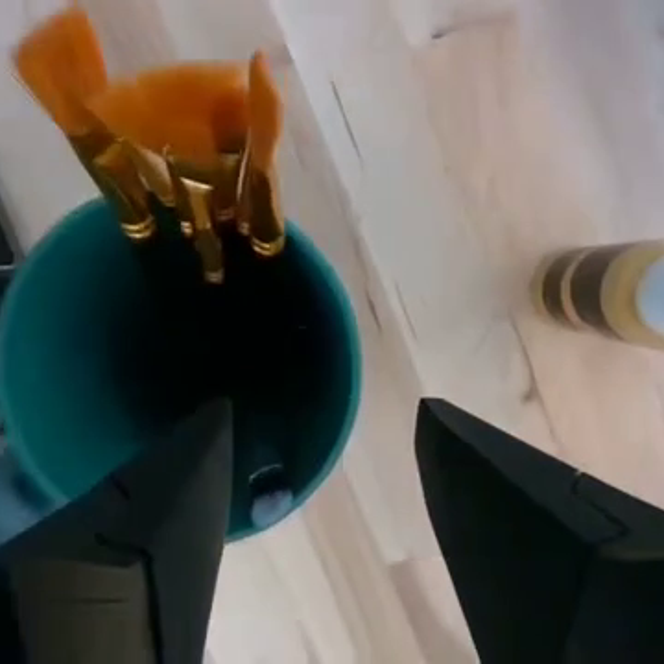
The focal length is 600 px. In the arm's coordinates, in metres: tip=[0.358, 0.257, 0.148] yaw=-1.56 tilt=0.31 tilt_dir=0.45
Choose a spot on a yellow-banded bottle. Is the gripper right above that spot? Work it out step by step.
Yellow-banded bottle: at (653, 294)
Spot straight below the gripper: (344, 400)
Gap right in the picture ~ 0.082 m
Gap up in the picture ~ 0.023 m
Picture right, in the arm's axes = (cos(yaw), sin(yaw)) = (cos(-1.56), sin(-1.56)) = (0.011, -1.000)
Picture up, in the arm's axes = (-sin(yaw), cos(yaw)) = (1.000, 0.011)
Move = gap right * picture right + gap up * picture up = 0.082 * (0.011, -1.000) + 0.023 * (1.000, 0.011) = (0.024, -0.082) m
Target = tip + move = (0.358, 0.257) + (0.024, -0.082) = (0.382, 0.175) m
Distance to move = sqrt(0.024**2 + (-0.082)**2) = 0.085 m
Lined up (within 0.02 m)? 0.085 >= 0.02, so no
